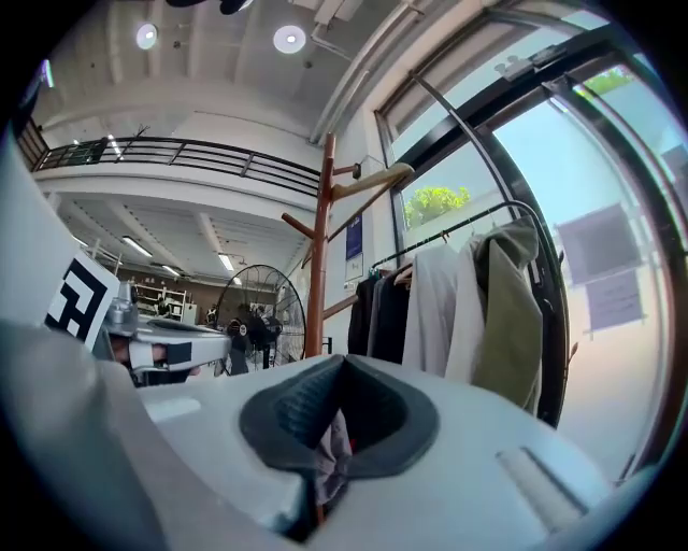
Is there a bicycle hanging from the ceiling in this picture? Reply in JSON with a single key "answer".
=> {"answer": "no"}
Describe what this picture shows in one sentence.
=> A fisheye view from a gripper shows a bright, high-ceilinged room with clothes hanging on a rail by tall windows, a wooden stand with arms, a large fan and a railed upper level.
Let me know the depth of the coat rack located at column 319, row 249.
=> 0.33 metres
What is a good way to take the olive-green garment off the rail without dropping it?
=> Lift it by its hanger
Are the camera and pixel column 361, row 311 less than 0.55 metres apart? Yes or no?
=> no
